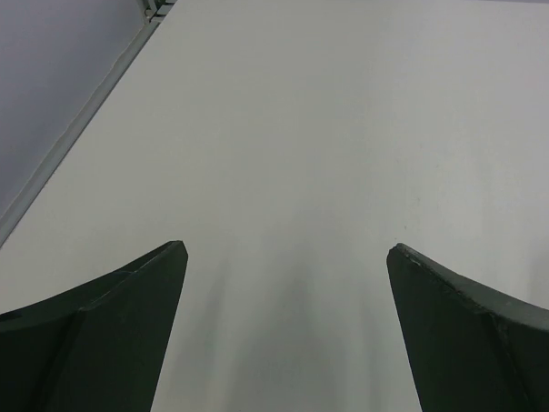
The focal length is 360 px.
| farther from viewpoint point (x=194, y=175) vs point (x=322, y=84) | point (x=322, y=84) |
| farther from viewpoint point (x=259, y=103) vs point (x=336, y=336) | point (x=259, y=103) |
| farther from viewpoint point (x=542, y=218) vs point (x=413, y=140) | point (x=413, y=140) |
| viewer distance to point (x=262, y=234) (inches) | 10.2 |
